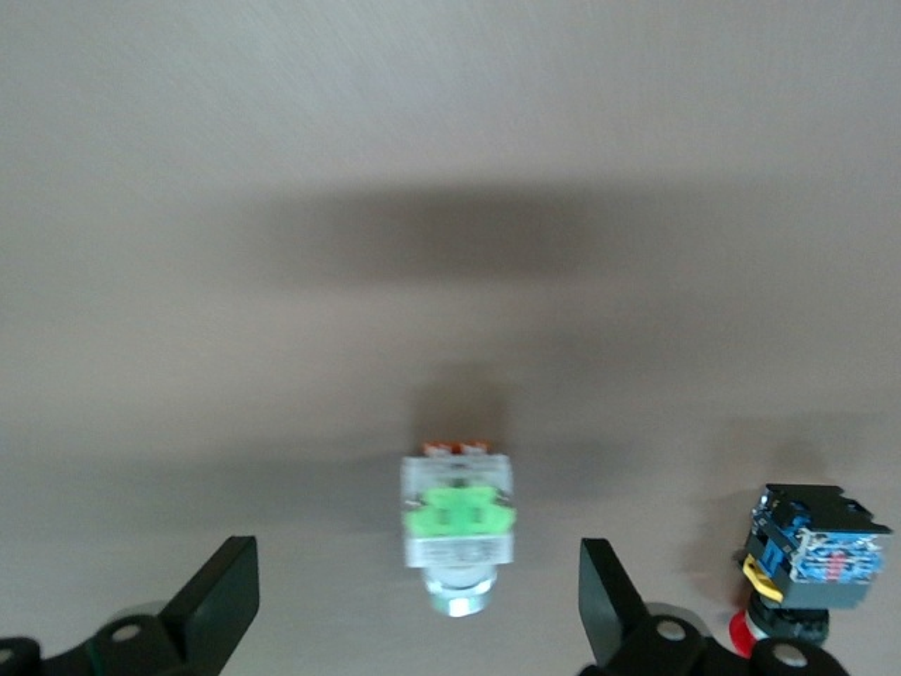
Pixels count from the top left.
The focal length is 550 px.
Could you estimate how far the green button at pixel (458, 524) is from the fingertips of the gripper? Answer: Roughly 3.5 centimeters
